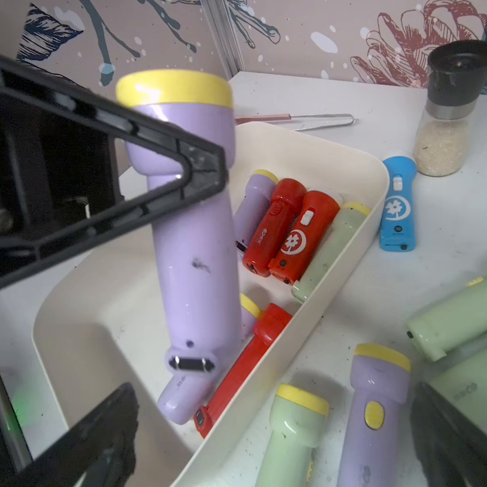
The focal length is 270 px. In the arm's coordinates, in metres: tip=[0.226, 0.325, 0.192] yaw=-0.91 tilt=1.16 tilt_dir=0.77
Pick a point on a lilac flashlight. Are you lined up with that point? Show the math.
Lilac flashlight: pixel (199, 252)
Going straight down, the gripper lands at: (320, 442)
Error right in the image ≈ -0.023 m
Error up in the image ≈ 0.041 m
Image right, in the arm's axes = (cos(yaw), sin(yaw)) = (cos(-0.91), sin(-0.91)) = (0.614, -0.790)
Image up, in the arm's axes = (-sin(yaw), cos(yaw)) = (0.790, 0.614)
Move = error right · image right + error up · image up = -0.023 · (0.614, -0.790) + 0.041 · (0.790, 0.614) = (0.018, 0.043) m
Goal = tip + move = (0.226, 0.325) + (0.018, 0.043) = (0.244, 0.368) m
Distance to move = √(0.018² + 0.043²) = 0.047 m
Lined up (within 0.02 m)? 0.047 ≥ 0.02, so no
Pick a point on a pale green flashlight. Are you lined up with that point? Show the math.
Pale green flashlight: pixel (294, 433)
Going straight down, the gripper lands at: (320, 442)
Error right in the image ≈ -0.018 m
Error up in the image ≈ 0.004 m
Image right, in the arm's axes = (cos(yaw), sin(yaw)) = (cos(-0.91), sin(-0.91)) = (0.614, -0.790)
Image up, in the arm's axes = (-sin(yaw), cos(yaw)) = (0.790, 0.614)
Move = error right · image right + error up · image up = -0.018 · (0.614, -0.790) + 0.004 · (0.790, 0.614) = (-0.008, 0.017) m
Goal = tip + move = (0.226, 0.325) + (-0.008, 0.017) = (0.218, 0.342) m
Distance to move = √((-0.008)² + 0.017²) = 0.019 m
Lined up (within 0.02 m)? 0.019 < 0.02, so yes
